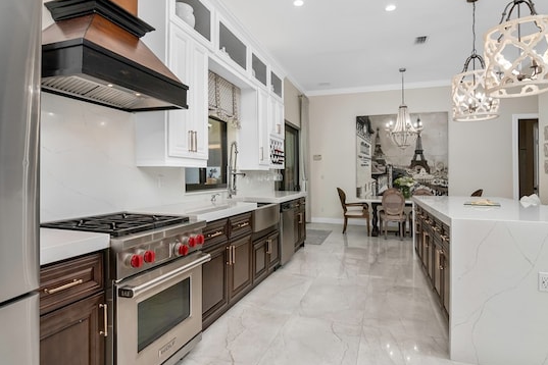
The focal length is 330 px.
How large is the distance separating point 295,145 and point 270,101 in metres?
2.56

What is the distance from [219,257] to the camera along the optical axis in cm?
268

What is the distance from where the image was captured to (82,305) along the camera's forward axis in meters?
1.43

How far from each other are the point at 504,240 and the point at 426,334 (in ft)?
3.06

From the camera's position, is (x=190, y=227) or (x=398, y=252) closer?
(x=190, y=227)

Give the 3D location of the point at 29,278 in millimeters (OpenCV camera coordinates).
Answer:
(-768, 302, 1010)

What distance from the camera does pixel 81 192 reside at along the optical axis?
83.6 inches

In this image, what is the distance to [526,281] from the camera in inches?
82.3

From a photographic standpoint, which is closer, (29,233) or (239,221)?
(29,233)

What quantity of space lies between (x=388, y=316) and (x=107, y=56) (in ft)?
9.26

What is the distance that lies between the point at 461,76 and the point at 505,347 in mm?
2600

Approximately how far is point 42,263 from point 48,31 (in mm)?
1281

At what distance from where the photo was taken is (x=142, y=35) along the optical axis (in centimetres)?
216

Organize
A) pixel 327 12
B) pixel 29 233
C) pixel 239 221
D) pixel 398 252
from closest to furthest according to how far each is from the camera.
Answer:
pixel 29 233 → pixel 239 221 → pixel 327 12 → pixel 398 252

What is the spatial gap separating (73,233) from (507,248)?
2480 mm

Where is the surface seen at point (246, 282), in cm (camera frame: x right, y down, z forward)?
(-27, 97, 321)

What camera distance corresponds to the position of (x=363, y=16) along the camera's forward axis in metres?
4.06

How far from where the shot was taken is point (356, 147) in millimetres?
7731

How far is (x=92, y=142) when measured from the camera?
2199 millimetres

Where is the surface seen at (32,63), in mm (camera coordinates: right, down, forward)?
(-750, -368, 988)

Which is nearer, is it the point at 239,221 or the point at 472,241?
the point at 472,241

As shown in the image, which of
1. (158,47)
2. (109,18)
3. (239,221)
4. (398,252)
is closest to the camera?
(109,18)

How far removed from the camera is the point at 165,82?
212 cm
